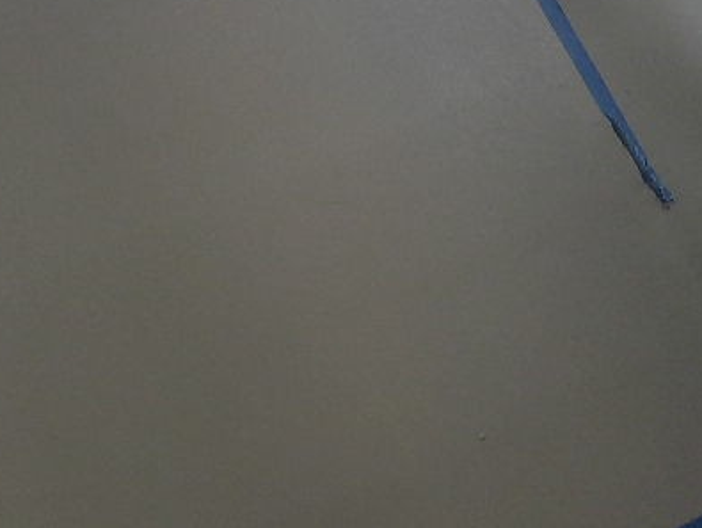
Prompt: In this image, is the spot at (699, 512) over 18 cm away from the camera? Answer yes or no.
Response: yes

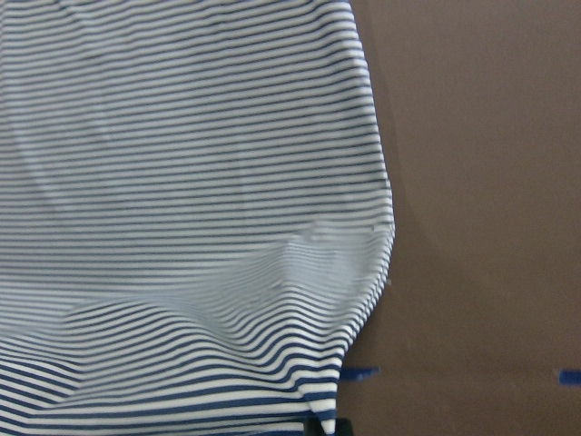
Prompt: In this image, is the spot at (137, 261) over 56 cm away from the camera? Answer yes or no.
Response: no

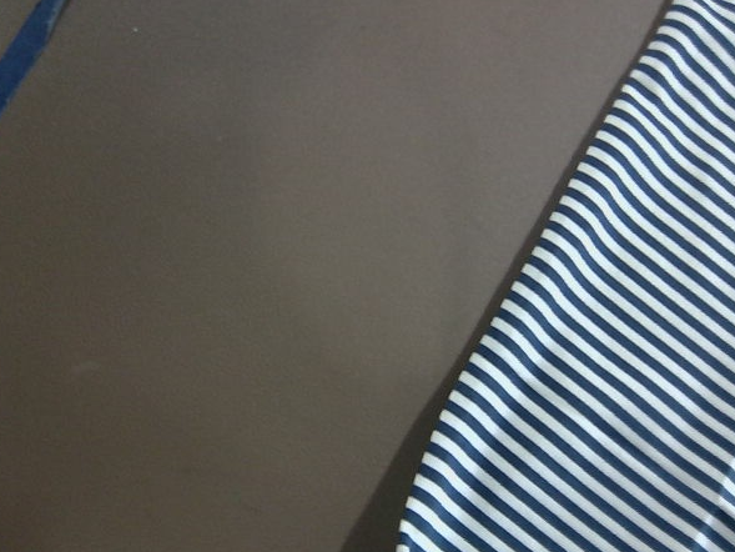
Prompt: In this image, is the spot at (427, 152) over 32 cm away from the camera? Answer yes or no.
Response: no

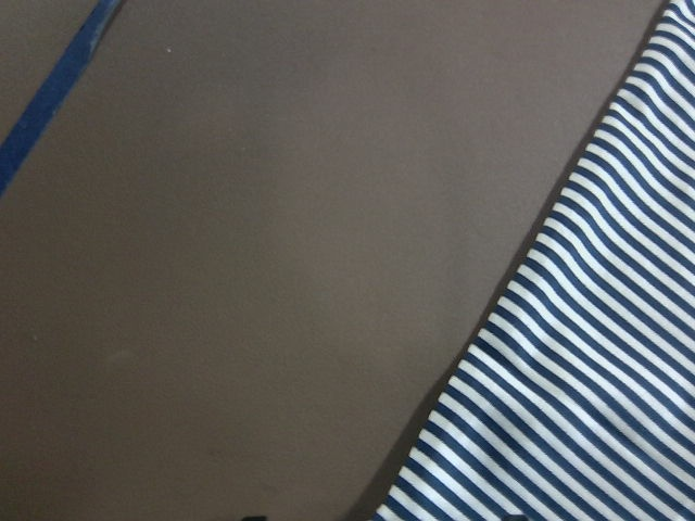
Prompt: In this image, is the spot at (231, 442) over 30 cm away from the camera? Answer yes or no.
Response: no

